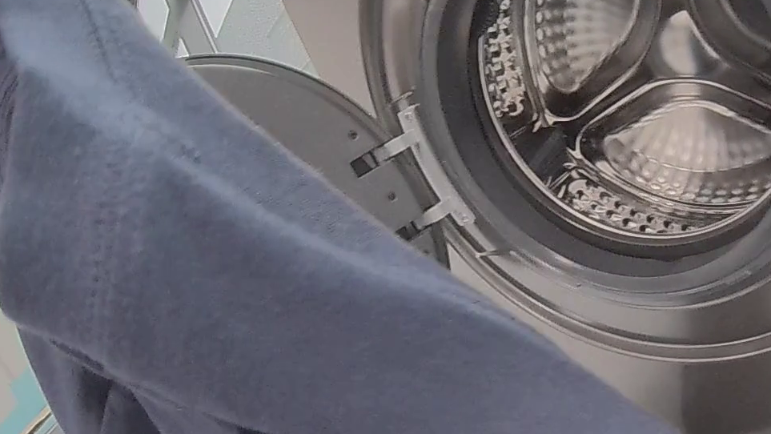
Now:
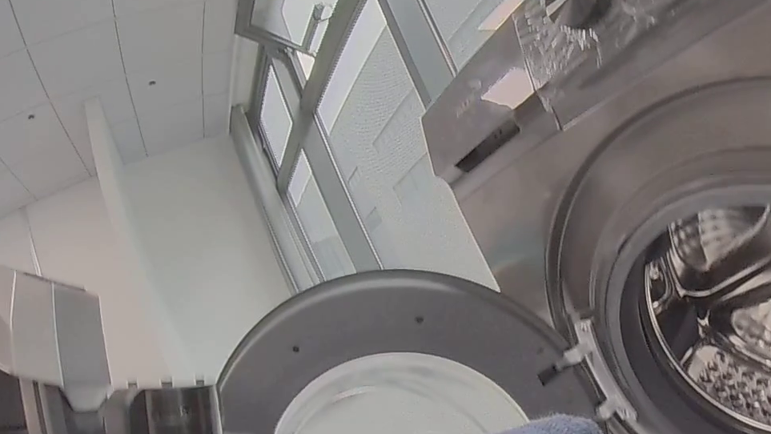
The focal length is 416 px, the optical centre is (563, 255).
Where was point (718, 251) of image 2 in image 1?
[583, 66]
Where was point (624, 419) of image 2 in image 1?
[461, 224]
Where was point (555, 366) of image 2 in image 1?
[373, 156]
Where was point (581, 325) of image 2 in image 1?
[405, 112]
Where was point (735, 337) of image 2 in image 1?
[606, 165]
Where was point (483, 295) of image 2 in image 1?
[289, 77]
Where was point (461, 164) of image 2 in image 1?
out of view
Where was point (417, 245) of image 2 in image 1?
hidden
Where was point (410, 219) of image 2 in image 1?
hidden
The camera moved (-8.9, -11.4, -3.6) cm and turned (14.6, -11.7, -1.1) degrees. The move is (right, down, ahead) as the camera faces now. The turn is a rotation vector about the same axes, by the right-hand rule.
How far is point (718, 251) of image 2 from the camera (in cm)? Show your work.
Same point in image 1: (583, 66)
Lens distortion: too large to triangulate
Depth by eye ≈ 64.1 cm
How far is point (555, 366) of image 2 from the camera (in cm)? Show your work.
Same point in image 1: (373, 156)
Lens distortion: too large to triangulate
Depth by eye ≈ 43.0 cm
